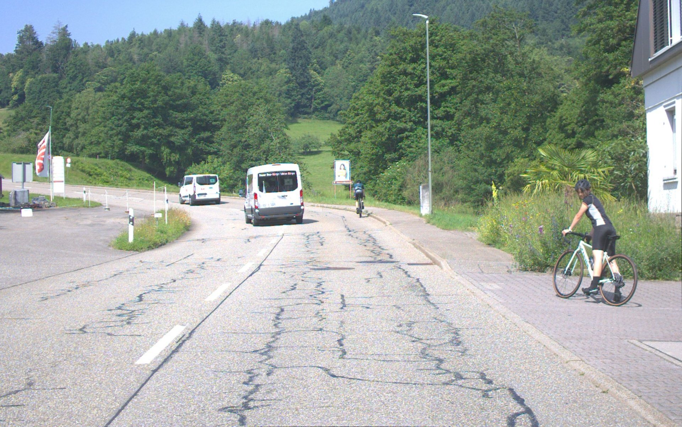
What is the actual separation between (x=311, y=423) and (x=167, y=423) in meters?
0.93

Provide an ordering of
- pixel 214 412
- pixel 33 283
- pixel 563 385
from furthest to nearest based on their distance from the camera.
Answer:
1. pixel 33 283
2. pixel 563 385
3. pixel 214 412

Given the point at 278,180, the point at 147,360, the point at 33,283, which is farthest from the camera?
the point at 278,180

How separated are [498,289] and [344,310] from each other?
3283 millimetres

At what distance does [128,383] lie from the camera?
30.9 ft

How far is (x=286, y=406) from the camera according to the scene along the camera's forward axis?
844 cm

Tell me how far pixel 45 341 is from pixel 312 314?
3282mm

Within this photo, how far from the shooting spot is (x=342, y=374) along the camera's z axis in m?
9.93

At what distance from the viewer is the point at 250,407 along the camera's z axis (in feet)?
27.8

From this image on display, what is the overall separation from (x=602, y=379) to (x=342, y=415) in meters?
2.44

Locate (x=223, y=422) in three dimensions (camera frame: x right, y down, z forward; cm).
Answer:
(-75, 138, 796)

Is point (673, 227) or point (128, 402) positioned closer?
point (128, 402)

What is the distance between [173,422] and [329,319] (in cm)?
602

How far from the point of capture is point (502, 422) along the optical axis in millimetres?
7983

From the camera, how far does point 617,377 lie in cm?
964

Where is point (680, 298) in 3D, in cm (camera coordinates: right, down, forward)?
(479, 125, 1707)

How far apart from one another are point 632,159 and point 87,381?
23133 mm

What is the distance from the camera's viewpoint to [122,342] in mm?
12009

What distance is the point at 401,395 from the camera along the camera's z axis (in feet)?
29.4

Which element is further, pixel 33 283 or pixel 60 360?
pixel 33 283

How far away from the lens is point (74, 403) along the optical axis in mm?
8597

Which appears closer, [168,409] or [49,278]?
[168,409]

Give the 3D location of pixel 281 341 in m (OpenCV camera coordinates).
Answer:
(-0.56, 1.28, 11.91)
